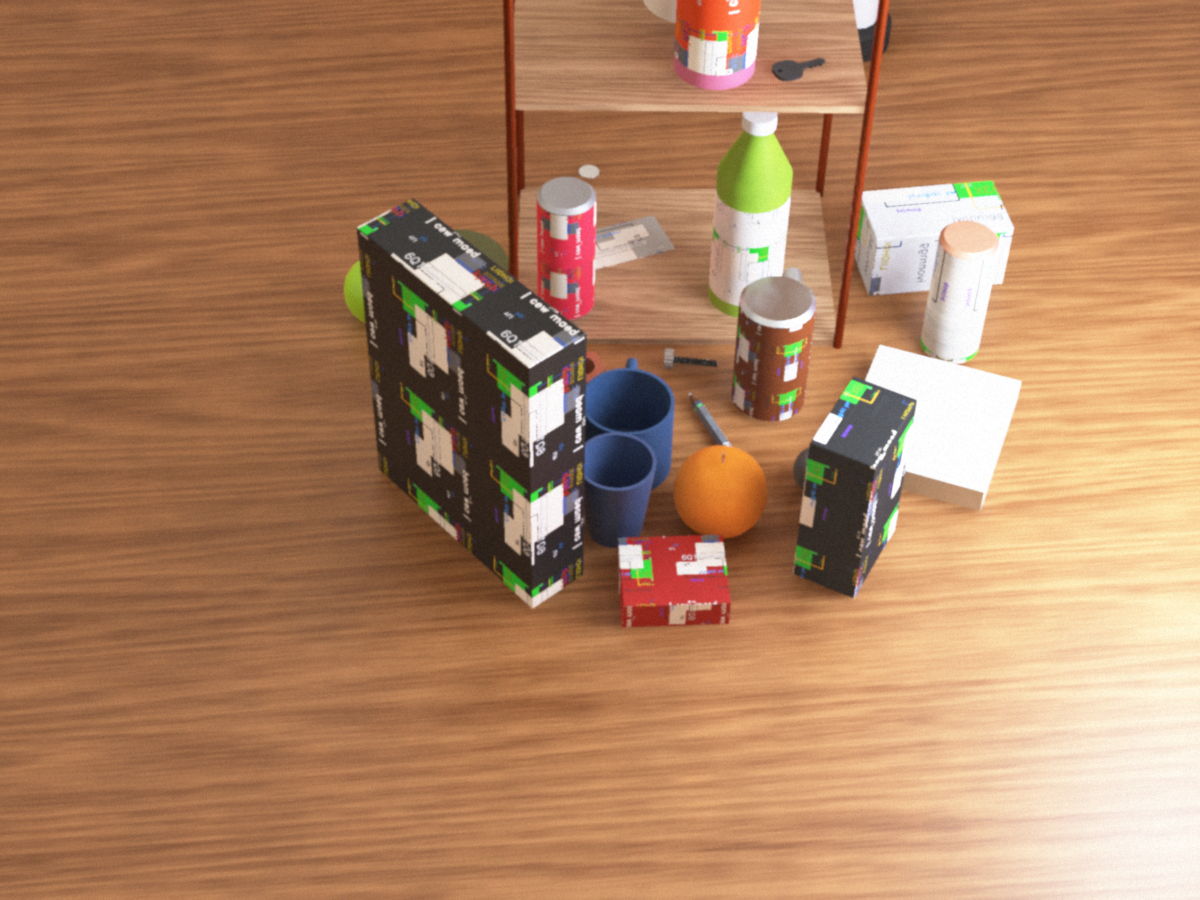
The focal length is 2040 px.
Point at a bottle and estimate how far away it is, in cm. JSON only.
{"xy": [749, 212], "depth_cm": 181.4}
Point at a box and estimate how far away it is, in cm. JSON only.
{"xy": [476, 399], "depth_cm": 156.1}
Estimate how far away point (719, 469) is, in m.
1.681
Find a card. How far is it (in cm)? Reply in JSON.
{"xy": [630, 242], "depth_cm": 197.7}
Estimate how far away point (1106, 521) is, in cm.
174.5
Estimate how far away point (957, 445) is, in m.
1.769
